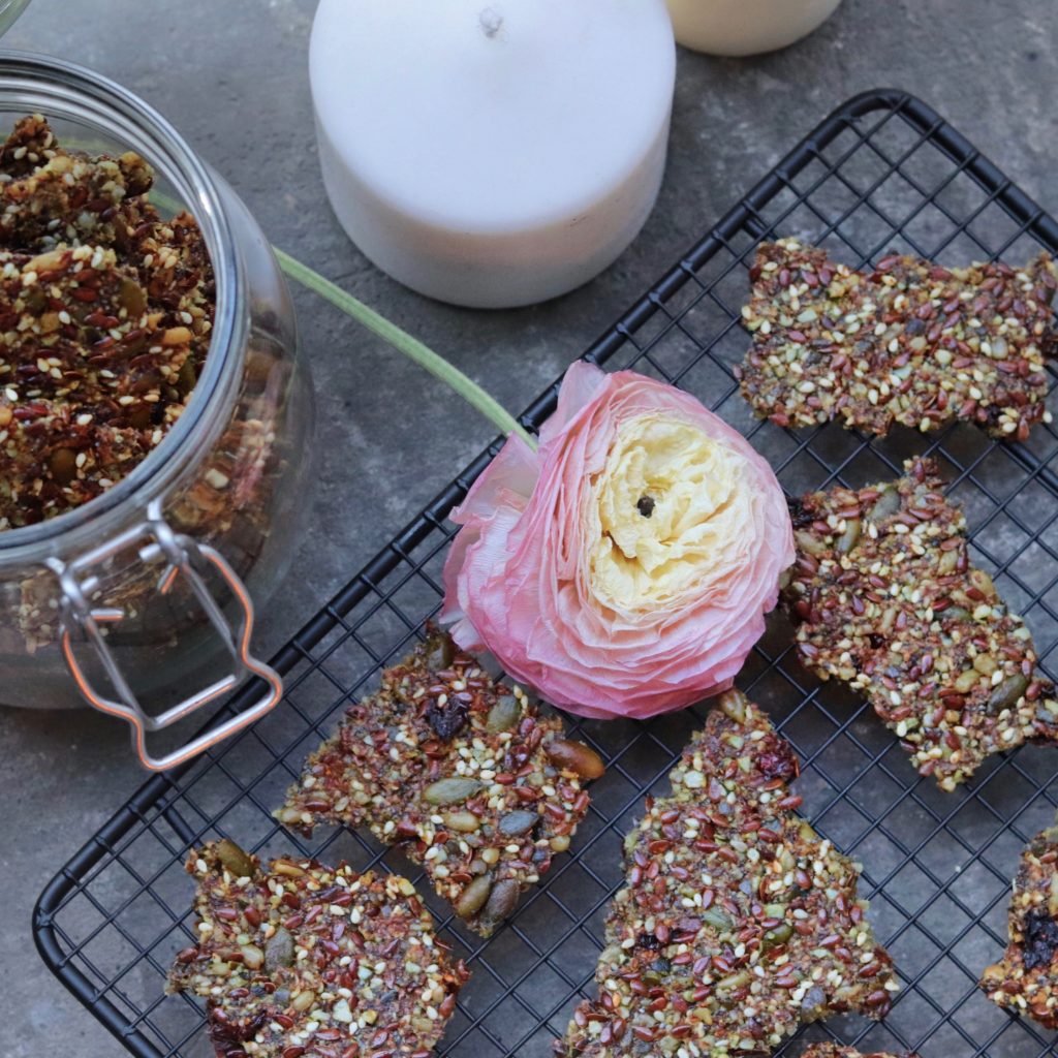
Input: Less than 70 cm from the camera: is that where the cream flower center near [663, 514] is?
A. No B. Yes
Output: B. Yes
